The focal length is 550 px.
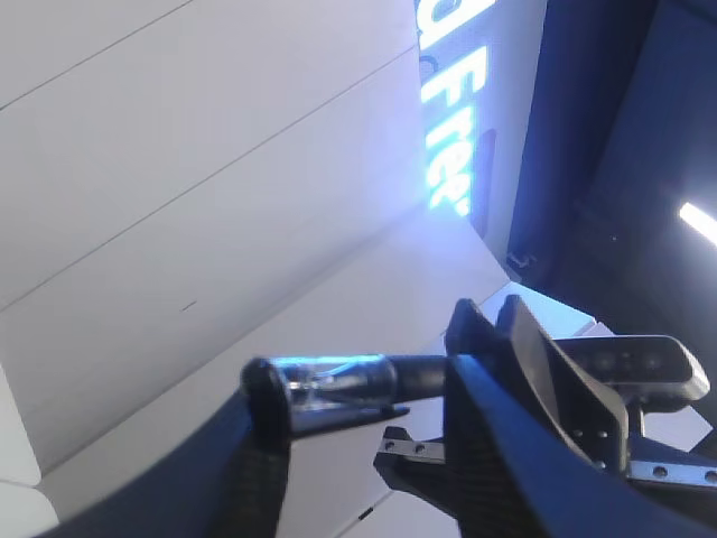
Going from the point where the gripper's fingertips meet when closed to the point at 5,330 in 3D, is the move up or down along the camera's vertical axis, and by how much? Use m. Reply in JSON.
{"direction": "down", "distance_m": 0.153}

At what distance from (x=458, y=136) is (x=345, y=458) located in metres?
0.997

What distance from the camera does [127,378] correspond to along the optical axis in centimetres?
169.0

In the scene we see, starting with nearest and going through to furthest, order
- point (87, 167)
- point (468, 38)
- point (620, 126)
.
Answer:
point (87, 167)
point (468, 38)
point (620, 126)

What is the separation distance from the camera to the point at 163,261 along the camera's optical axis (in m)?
1.421

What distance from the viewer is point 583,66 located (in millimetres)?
1558

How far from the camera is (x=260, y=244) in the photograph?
157.7 centimetres

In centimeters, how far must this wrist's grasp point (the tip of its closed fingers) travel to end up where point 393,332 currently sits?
162.3

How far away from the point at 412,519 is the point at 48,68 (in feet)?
4.437

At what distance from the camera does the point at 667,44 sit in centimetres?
147.6

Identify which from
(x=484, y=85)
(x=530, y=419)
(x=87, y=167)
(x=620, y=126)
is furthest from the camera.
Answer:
(x=620, y=126)

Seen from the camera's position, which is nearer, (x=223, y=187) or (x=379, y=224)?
(x=223, y=187)

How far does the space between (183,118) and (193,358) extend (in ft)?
3.059

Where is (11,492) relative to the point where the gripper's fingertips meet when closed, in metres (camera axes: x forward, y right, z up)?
(0.543, -0.417, -0.258)

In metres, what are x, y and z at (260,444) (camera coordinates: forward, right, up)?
(0.091, -0.016, -0.032)

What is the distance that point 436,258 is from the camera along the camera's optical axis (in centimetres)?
177.2

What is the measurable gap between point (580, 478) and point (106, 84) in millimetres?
1103

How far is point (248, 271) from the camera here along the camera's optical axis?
1.637 metres

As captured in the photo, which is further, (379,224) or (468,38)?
(379,224)

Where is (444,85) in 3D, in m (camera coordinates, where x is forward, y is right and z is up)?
(1.402, 0.217, 0.417)

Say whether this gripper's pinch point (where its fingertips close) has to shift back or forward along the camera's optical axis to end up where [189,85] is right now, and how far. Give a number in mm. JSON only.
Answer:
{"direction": "forward", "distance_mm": 966}

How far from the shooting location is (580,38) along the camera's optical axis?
4.820 ft

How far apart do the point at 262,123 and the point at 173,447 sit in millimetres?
1125

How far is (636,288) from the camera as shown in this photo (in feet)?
6.738

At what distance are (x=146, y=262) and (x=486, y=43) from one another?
3.311ft

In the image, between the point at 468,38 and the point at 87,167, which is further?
the point at 468,38

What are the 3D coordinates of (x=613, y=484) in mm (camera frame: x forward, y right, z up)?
(72, 33, -30)
